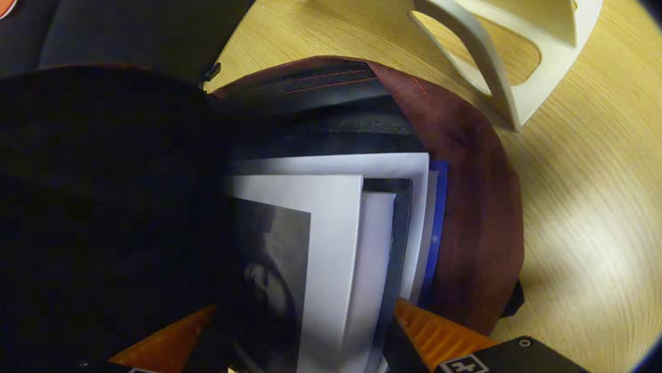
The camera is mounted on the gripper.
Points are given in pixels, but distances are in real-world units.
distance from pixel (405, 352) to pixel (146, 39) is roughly 51.2 centimeters
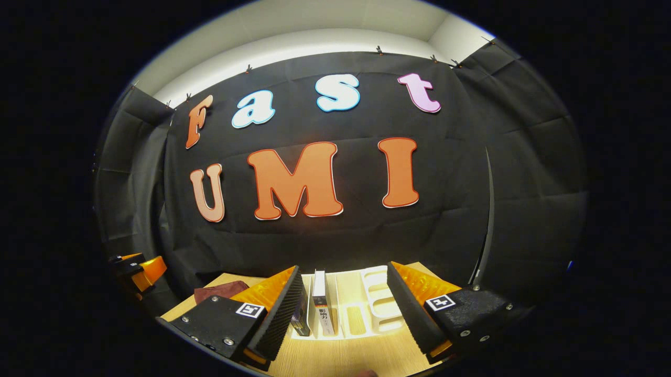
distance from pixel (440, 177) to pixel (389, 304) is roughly 63.9 centimeters
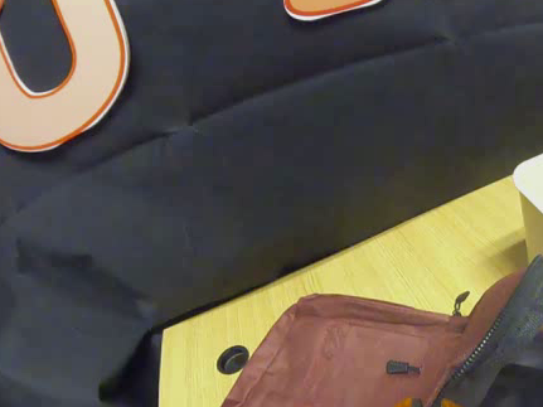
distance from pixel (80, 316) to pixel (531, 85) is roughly 82.2 centimeters
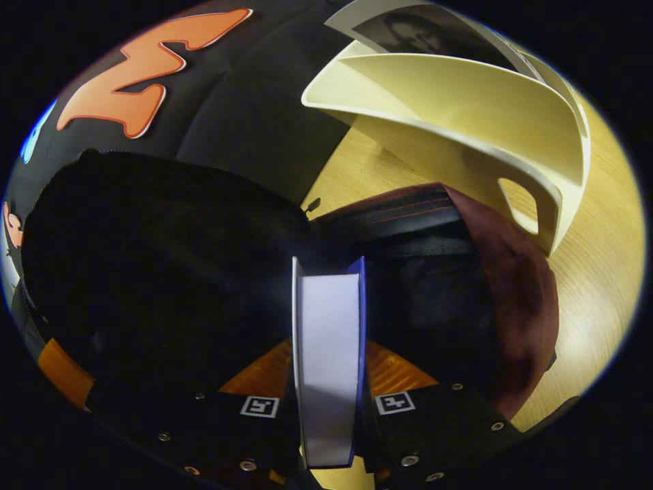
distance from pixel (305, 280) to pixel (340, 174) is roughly 36.9 centimeters
